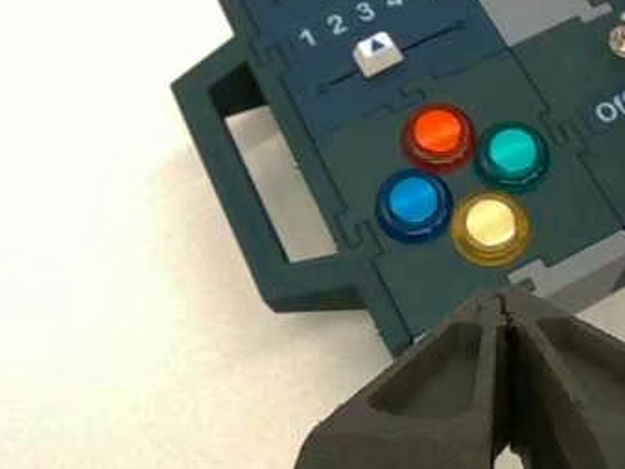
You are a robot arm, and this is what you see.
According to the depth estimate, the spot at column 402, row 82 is 35.8 cm from the camera.
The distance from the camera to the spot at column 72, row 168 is 45.8 cm.
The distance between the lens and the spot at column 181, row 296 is 42.2 cm.
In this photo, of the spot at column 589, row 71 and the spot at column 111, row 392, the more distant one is the spot at column 111, row 392.
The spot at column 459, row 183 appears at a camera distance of 33.8 cm.
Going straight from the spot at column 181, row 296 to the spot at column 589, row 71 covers 22.9 cm.
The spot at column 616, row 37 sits 34.4 cm from the camera.
